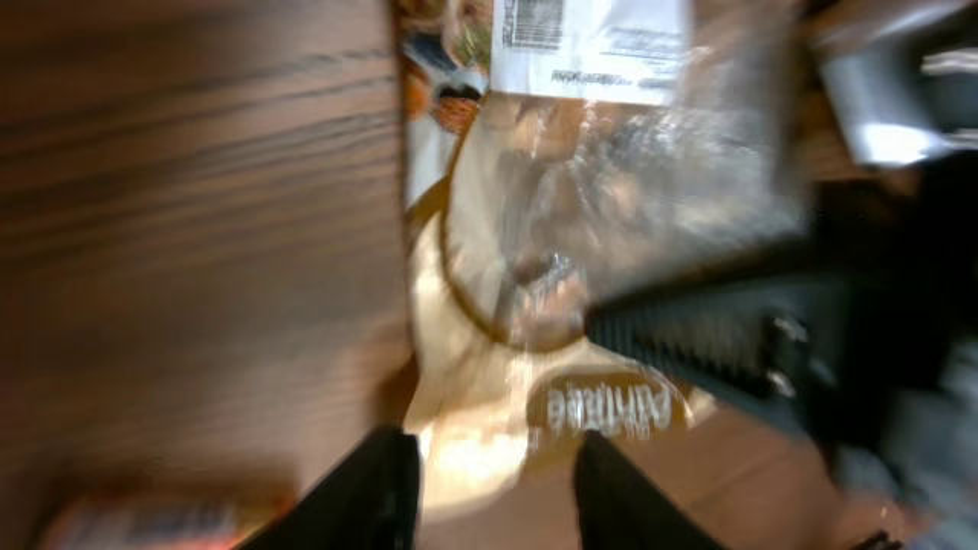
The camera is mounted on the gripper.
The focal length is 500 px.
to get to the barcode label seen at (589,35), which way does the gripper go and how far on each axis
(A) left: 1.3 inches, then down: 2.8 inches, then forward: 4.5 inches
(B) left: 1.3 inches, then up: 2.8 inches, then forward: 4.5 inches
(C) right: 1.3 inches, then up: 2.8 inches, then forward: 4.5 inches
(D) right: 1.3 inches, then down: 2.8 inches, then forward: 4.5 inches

(C) right: 1.3 inches, then up: 2.8 inches, then forward: 4.5 inches

